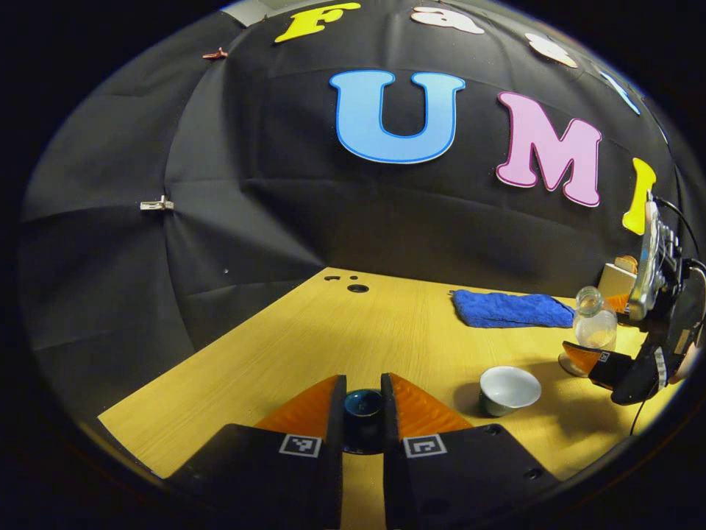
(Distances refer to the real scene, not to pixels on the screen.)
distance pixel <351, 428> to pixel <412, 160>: 56 centimetres.
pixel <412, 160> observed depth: 49 centimetres.
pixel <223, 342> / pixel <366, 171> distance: 52 centimetres.
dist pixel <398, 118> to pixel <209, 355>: 66 centimetres.
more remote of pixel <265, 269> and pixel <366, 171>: Pixel <265, 269>.
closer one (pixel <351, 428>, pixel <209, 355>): Pixel <351, 428>.
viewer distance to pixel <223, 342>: 31 centimetres.
